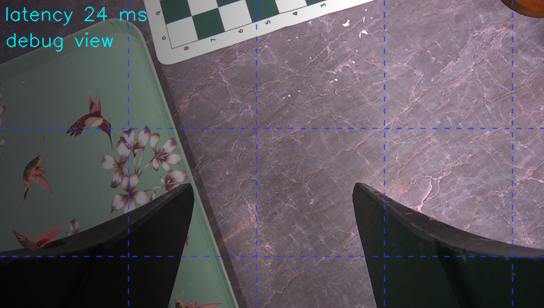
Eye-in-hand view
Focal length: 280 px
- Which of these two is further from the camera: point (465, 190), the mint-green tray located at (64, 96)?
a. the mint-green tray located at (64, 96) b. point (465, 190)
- a
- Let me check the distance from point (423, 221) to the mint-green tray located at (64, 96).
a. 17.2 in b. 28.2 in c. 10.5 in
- a
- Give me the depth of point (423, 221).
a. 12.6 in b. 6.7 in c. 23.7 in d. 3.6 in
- d
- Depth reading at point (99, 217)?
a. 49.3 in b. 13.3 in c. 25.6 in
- b
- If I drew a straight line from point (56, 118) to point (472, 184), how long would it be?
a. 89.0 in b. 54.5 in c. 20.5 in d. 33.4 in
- c
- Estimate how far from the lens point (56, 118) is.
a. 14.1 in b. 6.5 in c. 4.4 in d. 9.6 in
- a
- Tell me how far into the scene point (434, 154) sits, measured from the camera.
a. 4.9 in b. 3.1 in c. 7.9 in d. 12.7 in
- d
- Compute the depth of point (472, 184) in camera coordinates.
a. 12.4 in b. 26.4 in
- a
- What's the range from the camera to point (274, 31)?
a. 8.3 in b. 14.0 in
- b
